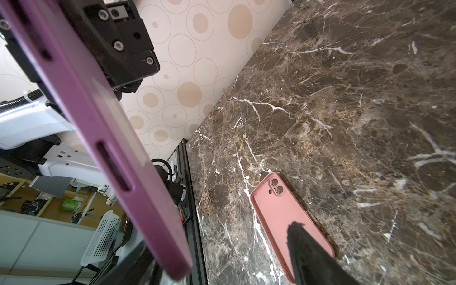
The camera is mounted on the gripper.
Query: What forward advance puts the fingertips level with the phone case @ x=279, y=210?
Result: 132mm
Query: Find the distance between the pink case @ x=64, y=62 and the camera.
Result: 47mm
Query: What side-to-side motion aligns the claw with the phone case @ x=279, y=210?
Result: 90mm right
Query: To center the gripper on the pink case @ x=64, y=62, go left or right?
Result: left
